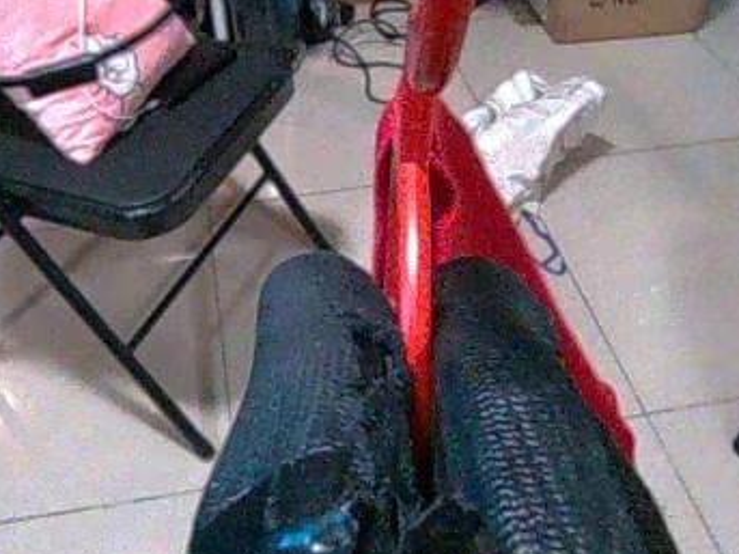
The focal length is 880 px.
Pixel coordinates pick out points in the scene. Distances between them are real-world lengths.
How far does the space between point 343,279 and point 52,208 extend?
0.94 metres

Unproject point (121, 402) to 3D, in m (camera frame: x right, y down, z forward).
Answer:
(-0.339, 0.170, 1.191)

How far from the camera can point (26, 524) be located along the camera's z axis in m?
1.06

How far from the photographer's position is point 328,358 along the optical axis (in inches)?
2.75

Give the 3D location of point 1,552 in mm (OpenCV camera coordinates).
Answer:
(-439, 328, 1039)

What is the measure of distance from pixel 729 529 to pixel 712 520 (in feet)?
0.06

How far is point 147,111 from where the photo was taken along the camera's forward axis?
103.8 cm

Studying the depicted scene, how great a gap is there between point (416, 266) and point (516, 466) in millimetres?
27

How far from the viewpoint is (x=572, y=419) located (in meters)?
0.07

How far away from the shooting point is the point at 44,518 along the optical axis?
107.0 cm

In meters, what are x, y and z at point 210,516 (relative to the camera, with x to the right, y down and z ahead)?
(-0.012, 0.017, 0.063)

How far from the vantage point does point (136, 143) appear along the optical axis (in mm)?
996

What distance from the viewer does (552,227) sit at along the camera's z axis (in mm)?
1387

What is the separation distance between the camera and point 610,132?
1.56 metres

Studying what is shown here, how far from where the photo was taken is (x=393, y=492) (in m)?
0.06
